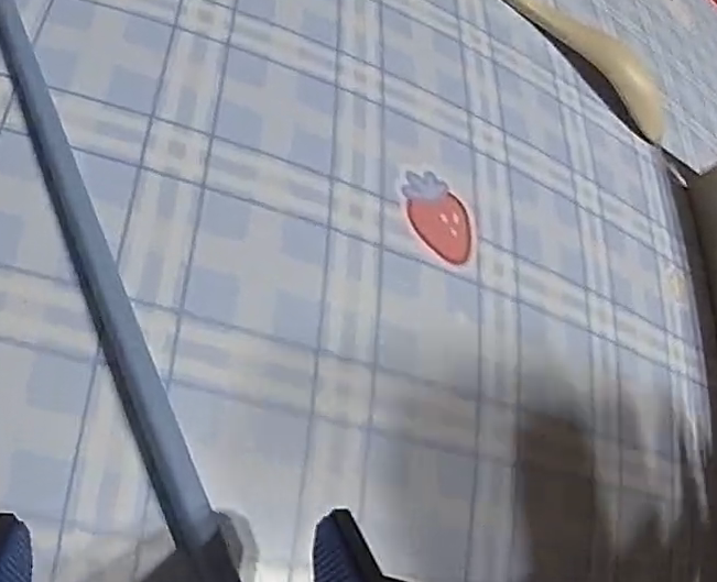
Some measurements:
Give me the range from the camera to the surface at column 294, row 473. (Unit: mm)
148 millimetres

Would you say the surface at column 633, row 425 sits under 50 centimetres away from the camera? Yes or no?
yes

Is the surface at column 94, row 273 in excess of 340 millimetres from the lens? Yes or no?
no

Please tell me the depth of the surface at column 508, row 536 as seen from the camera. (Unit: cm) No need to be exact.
18 centimetres

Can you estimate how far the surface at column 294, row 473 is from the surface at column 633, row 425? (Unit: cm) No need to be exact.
13 centimetres

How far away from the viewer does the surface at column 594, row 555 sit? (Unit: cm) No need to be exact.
19 centimetres

